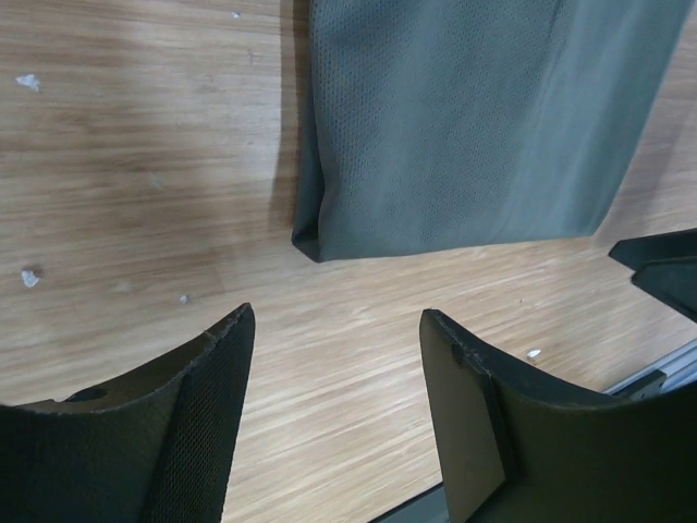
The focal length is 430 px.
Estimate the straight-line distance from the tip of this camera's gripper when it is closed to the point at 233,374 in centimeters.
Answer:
4.4

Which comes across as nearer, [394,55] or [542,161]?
[394,55]

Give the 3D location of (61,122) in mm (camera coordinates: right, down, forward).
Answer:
(-77, -38, 113)

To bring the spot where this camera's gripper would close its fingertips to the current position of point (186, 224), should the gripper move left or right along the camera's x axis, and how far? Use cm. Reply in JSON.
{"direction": "left", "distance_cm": 5.1}

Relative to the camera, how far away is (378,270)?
0.20 metres

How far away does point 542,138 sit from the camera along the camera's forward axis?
0.19 m

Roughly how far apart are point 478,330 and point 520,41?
161mm

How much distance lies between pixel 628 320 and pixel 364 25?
1.240ft

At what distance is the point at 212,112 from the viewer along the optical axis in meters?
0.13

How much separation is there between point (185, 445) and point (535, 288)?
0.806ft

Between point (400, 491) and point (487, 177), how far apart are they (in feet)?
0.73

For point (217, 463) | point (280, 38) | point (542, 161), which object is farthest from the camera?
point (542, 161)

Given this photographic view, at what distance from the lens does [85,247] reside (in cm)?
12.8

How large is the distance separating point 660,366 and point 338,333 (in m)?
0.48

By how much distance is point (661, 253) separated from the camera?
0.27m

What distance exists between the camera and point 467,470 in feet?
0.32

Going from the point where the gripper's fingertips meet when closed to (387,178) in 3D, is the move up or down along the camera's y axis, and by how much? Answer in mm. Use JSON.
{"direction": "up", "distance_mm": 48}

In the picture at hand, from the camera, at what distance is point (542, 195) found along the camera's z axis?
0.680ft

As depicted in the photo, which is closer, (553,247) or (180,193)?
(180,193)

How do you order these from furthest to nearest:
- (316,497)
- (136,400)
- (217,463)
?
(316,497), (217,463), (136,400)

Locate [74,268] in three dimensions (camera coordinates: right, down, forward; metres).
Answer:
(-0.083, 0.001, 0.128)

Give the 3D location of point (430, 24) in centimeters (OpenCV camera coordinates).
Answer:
(2.6, -7.7, 13.7)

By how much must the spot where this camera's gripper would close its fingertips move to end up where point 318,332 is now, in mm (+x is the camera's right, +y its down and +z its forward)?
(-10, 13, 42)

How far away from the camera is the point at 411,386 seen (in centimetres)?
24.6

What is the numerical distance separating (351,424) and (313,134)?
0.16 meters

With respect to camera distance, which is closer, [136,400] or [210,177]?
[136,400]

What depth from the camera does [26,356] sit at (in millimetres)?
131
